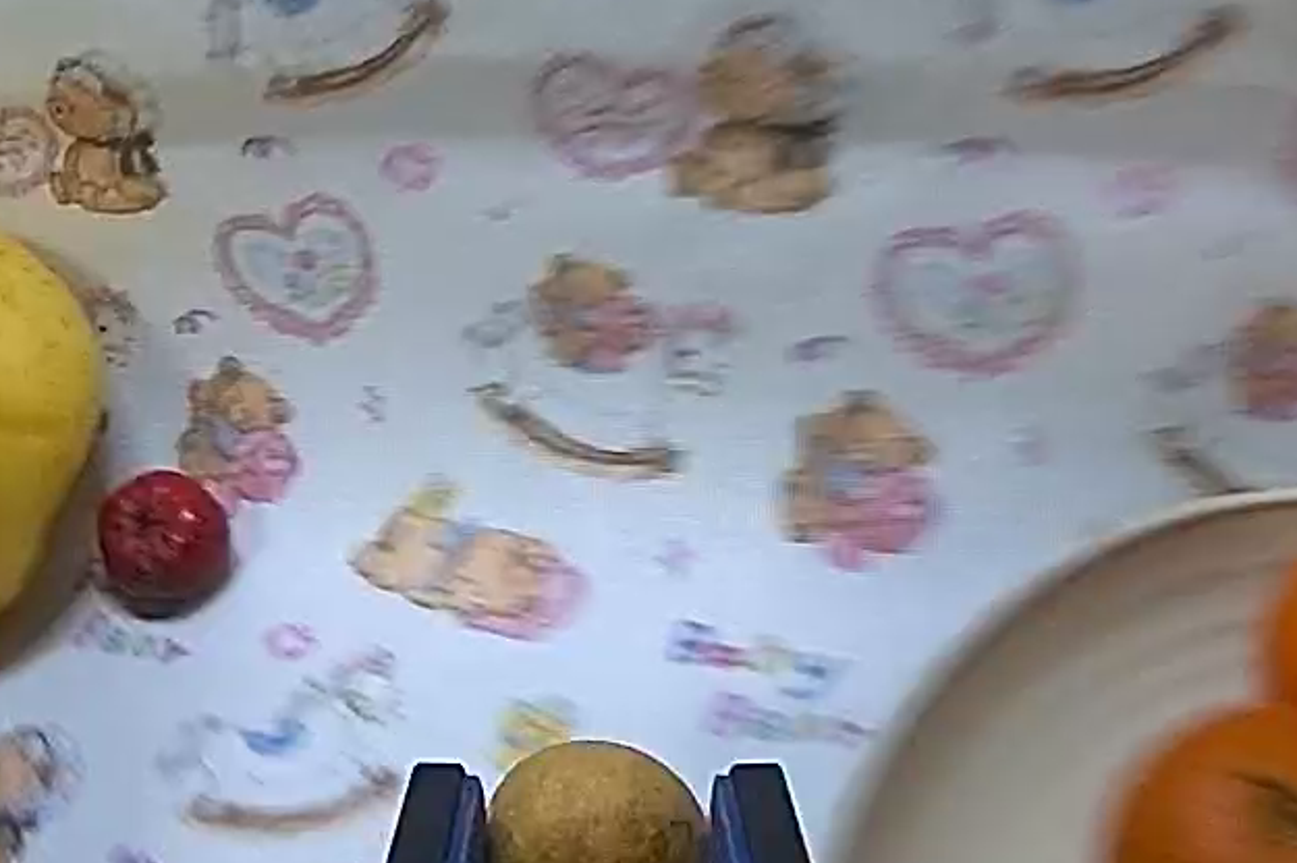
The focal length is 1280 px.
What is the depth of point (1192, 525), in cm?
20.3
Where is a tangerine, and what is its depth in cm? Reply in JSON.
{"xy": [1271, 847], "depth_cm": 14.1}
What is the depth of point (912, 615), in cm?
23.0
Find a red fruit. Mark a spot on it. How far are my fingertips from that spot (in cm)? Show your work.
Where the fingertips would meet: pixel (606, 822), depth ≈ 12.9 cm
Red fruit: pixel (162, 527), depth ≈ 24.6 cm
Forward = object depth - fingertip depth = 24.6 - 12.9 = 11.7 cm
Right of the fingertips ≈ -8.8 cm
Down from the fingertips ≈ -2.5 cm
Distance = √(forward² + right² + down²) = √(11.7² + (-8.8)² + (-2.5)²) = 14.9 cm
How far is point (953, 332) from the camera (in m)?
0.225
